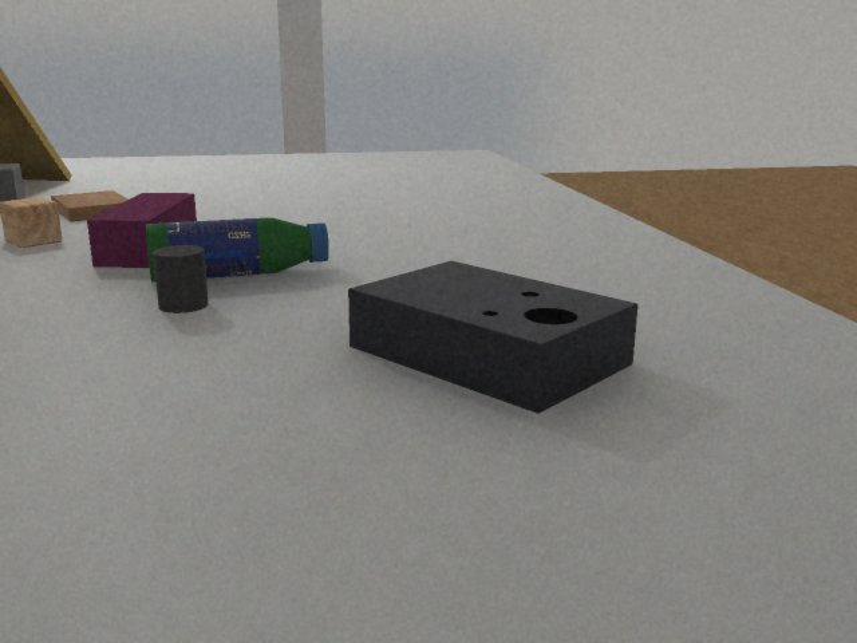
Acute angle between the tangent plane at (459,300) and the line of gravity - 90°
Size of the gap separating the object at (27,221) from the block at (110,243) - 6cm
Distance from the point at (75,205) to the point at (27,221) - 12cm
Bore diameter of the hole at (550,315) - 3cm
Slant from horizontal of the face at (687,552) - 0°
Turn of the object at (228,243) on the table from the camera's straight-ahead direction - 73°
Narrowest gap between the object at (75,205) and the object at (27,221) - 6cm
